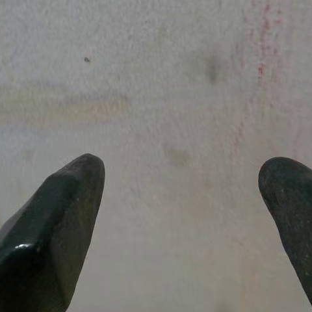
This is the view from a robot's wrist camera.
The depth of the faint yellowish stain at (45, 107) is 6.8 inches.
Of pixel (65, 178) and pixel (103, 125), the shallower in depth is pixel (65, 178).
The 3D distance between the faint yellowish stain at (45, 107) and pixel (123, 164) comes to 2.5 inches.
